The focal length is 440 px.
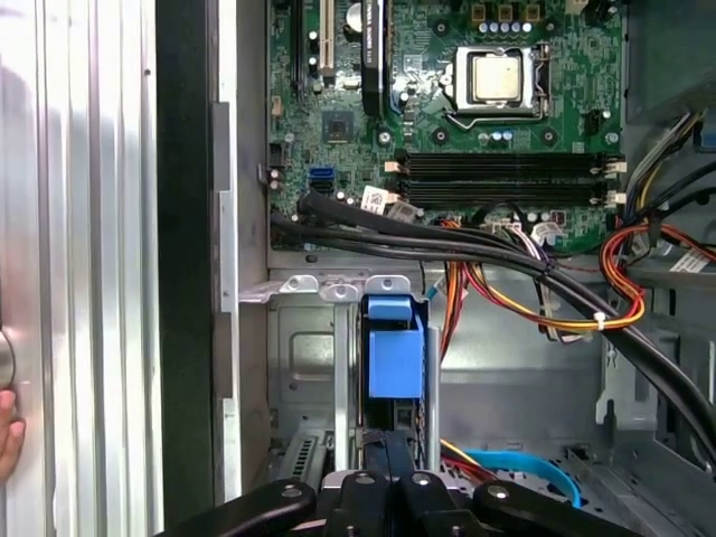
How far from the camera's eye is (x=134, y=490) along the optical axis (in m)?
0.34

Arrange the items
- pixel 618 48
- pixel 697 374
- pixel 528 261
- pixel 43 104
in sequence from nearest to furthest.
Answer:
pixel 528 261 → pixel 697 374 → pixel 618 48 → pixel 43 104

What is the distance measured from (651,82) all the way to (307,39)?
0.23 metres

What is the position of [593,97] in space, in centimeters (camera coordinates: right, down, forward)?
(16.3, -12.2, 30.3)

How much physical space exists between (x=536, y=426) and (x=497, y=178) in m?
0.18

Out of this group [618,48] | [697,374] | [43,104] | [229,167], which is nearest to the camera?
[229,167]

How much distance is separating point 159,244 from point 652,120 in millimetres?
328

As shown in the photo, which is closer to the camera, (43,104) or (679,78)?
(679,78)

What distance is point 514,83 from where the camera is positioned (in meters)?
0.30

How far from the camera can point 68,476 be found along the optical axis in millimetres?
339

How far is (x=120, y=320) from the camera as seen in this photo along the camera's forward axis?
0.33 metres

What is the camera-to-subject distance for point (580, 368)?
0.33 metres

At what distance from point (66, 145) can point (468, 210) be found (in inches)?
11.88

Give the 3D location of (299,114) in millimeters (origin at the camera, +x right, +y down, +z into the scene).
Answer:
(-41, -110, 306)

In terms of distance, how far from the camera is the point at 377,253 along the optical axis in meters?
0.24

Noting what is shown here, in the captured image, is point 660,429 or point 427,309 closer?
point 427,309

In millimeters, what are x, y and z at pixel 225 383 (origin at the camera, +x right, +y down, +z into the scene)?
(-49, 40, 162)

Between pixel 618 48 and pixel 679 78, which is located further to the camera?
pixel 618 48

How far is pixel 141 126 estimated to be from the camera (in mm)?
329

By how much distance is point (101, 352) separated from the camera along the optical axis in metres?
0.34

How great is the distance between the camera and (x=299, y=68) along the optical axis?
0.30 m

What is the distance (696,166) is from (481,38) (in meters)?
0.18

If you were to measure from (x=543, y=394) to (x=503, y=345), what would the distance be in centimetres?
4.7
